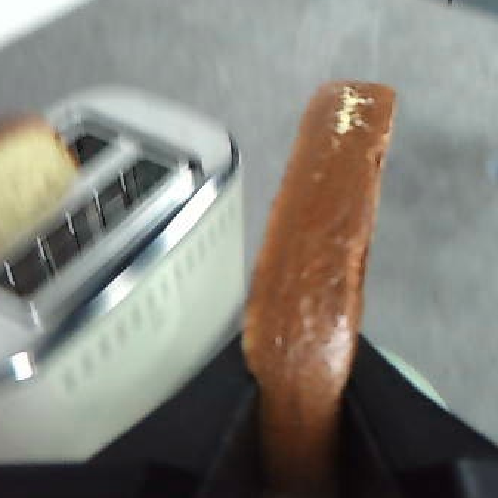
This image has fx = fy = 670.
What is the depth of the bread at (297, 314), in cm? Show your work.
Actual size ≈ 1.7 cm
Edges: (246, 307), (359, 323)
Size in the image = √((359 - 246)² + (323 - 307)²) = 114 px
Distance = focal length · actual size / size in the image = 670 · 1.7 / 114 = 10.0 cm
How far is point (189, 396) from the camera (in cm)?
9.6
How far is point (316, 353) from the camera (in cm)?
9.2
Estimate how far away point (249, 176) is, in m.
0.721
